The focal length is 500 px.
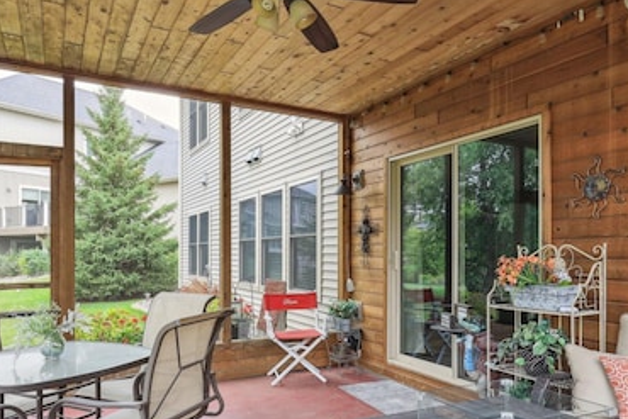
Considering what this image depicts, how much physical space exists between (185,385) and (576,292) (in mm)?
2294

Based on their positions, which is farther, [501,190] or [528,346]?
[501,190]

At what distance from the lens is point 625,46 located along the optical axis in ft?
10.3

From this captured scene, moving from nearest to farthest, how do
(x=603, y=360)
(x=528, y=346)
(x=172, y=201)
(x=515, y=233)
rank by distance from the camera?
(x=603, y=360)
(x=528, y=346)
(x=515, y=233)
(x=172, y=201)

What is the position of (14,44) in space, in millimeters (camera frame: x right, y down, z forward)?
(-2373, -1292, 4235)

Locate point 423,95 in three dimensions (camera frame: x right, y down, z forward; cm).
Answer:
(109, -110, 494)

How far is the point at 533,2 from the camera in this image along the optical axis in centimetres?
338

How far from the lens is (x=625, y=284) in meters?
3.06

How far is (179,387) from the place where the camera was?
2477mm

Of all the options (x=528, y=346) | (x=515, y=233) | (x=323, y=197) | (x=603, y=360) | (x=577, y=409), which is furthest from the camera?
(x=323, y=197)

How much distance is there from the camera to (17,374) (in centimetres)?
261

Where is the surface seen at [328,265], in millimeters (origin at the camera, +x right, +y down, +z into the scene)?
(192, 713, 6174)

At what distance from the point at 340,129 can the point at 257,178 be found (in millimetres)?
1959

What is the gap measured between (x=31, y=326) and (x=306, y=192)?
4.02 metres

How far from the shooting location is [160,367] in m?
2.34

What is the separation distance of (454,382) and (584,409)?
8.70 ft

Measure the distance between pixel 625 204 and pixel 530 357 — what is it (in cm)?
116

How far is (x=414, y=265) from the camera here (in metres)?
5.15

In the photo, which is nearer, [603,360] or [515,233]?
[603,360]

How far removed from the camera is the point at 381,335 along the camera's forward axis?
534 centimetres

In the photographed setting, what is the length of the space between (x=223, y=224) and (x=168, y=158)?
18.0 feet

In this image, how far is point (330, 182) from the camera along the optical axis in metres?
6.20

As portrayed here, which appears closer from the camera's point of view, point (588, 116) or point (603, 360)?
point (603, 360)
